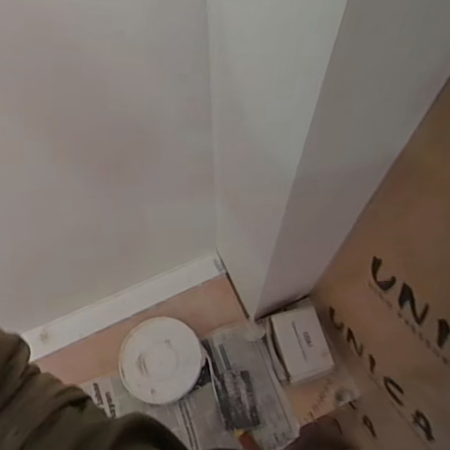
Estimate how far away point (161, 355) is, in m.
0.978
